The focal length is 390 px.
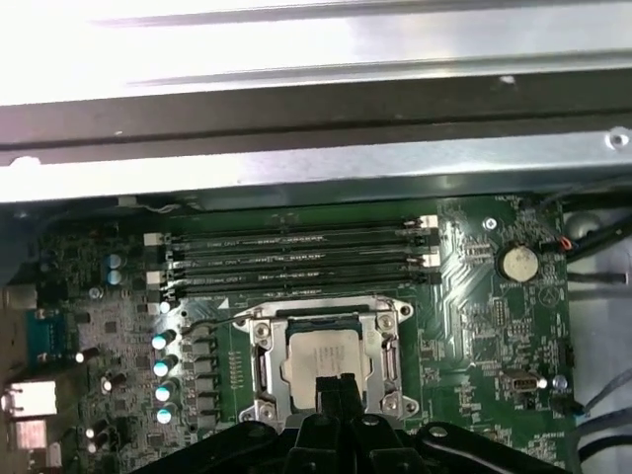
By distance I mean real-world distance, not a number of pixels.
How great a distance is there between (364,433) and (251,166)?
0.078m

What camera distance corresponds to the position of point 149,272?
0.671 ft

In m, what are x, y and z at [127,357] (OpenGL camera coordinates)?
(-0.107, -0.067, -0.223)

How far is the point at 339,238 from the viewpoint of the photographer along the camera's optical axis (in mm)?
222

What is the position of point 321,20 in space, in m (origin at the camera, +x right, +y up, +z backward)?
(0.005, 0.140, -0.247)

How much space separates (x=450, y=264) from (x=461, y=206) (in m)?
0.034

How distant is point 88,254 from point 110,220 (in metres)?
0.023

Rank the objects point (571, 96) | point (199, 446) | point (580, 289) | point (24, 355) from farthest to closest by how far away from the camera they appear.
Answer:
point (580, 289) → point (24, 355) → point (199, 446) → point (571, 96)

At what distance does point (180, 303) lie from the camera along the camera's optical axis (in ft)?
0.729

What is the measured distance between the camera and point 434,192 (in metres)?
0.216

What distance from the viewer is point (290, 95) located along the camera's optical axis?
7.4 cm

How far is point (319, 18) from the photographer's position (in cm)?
24.7

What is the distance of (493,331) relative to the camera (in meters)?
0.225

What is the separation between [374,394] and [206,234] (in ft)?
0.424

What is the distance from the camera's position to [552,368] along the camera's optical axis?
0.225m

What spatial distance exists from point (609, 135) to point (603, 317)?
0.710 feet

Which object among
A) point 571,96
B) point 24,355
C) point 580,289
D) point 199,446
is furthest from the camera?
point 580,289

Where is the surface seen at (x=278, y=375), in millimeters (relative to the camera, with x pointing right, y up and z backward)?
(-19, -74, -216)

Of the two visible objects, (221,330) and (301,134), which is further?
(221,330)

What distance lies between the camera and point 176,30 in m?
0.246

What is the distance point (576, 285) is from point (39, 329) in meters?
0.316
